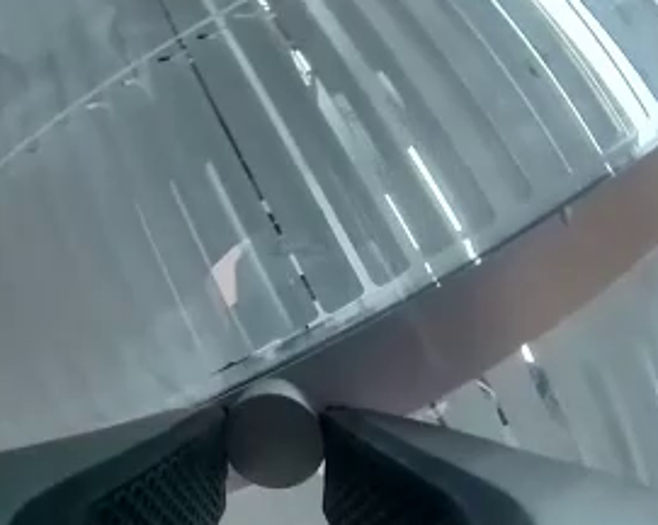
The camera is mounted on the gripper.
[request] Measure the straight-line distance from the little round grey knob at pixel column 275, row 436 to pixel column 460, row 377.
a: 2.8 cm b: 7.0 cm c: 4.4 cm
[reply] b
[request] In terms of distance to the camera, which is greater: pixel column 418, row 446 or the little round grey knob at pixel column 275, row 436?
a: the little round grey knob at pixel column 275, row 436 b: pixel column 418, row 446
[reply] a
[request] how far is it pixel column 188, row 514 to pixel column 307, row 446
a: 3.8 cm b: 2.3 cm c: 6.3 cm
[reply] a
[request] What's the depth to pixel column 460, row 377?
a: 28.4 cm b: 13.0 cm c: 62.1 cm
[reply] b
